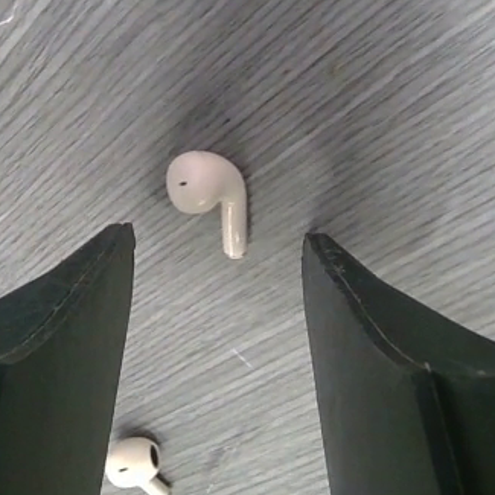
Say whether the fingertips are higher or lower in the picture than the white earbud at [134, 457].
higher

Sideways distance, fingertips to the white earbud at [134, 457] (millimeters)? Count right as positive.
-27

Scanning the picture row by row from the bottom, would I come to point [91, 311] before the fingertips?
yes

